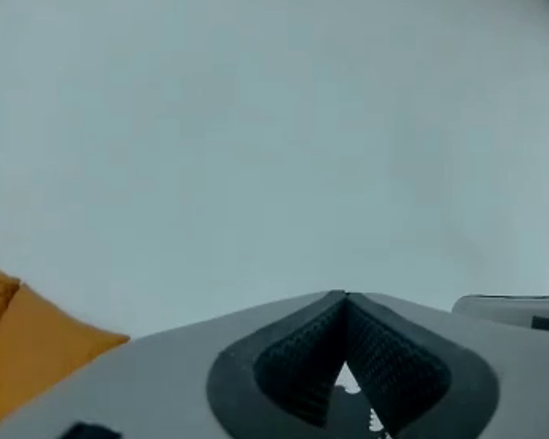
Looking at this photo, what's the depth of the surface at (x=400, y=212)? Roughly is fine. 62 centimetres.
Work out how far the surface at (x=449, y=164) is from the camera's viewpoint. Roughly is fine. 60 centimetres.
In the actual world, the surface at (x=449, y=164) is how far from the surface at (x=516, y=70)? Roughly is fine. 64 centimetres.
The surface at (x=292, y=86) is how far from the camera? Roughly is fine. 58 centimetres.
